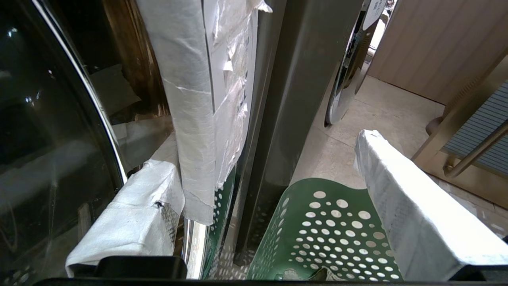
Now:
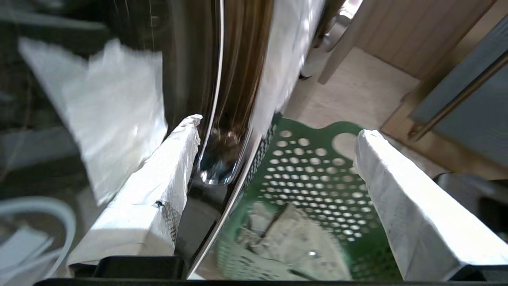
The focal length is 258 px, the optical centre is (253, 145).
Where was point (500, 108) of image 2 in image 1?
out of view
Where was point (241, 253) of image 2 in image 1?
out of view
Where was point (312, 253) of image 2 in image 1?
out of view
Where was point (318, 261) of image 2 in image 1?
out of view
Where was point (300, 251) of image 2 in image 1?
out of view
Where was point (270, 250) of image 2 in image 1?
out of view
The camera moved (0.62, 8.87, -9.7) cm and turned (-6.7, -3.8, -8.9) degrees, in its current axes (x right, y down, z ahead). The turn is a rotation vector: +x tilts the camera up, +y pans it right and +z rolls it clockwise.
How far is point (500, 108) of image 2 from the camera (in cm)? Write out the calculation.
Same point in image 1: out of view, so can't triangulate
Depth by eye ≈ 78.4 cm
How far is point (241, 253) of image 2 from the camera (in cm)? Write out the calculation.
Same point in image 1: out of view, so can't triangulate
Depth by eye ≈ 55.6 cm
